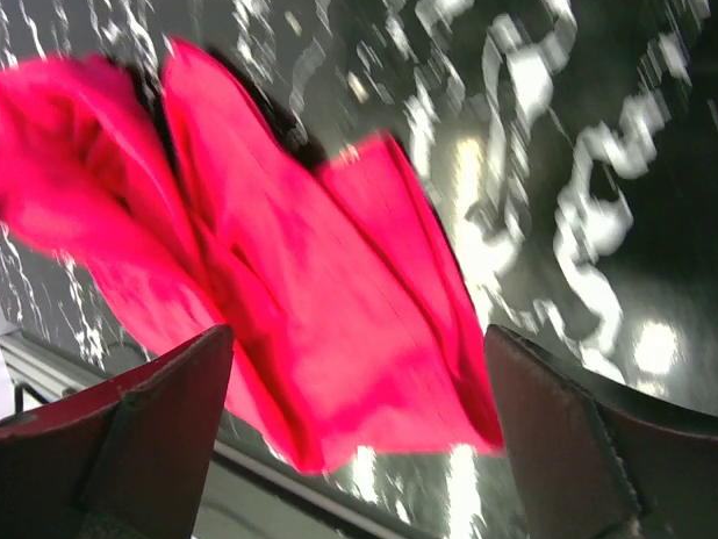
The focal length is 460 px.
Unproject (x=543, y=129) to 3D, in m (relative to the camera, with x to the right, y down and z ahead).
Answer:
(0.071, -0.054, 0.176)

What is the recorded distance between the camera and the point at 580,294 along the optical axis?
0.608 ft

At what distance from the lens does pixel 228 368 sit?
145mm

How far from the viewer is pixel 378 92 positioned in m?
0.210

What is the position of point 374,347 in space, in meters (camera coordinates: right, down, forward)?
(0.009, 0.044, 0.253)

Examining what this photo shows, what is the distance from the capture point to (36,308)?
54.1 centimetres

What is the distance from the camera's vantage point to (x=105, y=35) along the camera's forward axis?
12.34 inches

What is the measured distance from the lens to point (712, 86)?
14.4cm

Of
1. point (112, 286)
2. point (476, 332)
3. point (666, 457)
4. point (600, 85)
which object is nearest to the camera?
point (666, 457)

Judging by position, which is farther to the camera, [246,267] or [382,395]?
[246,267]

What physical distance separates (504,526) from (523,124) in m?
0.207

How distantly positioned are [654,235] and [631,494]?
0.413ft

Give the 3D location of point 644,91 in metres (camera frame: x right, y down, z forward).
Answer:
(0.098, -0.061, 0.154)

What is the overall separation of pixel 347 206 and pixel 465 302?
0.250 feet

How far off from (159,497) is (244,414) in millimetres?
212

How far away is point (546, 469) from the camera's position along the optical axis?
0.100 meters

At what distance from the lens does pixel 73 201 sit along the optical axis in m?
0.265

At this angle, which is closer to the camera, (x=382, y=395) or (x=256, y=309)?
(x=382, y=395)

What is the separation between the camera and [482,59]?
18.1 centimetres

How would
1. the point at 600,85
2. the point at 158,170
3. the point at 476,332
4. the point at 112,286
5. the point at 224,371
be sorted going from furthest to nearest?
the point at 112,286 → the point at 158,170 → the point at 476,332 → the point at 600,85 → the point at 224,371

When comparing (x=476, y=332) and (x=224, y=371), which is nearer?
(x=224, y=371)

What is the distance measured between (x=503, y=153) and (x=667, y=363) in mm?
104

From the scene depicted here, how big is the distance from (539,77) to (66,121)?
0.274 metres
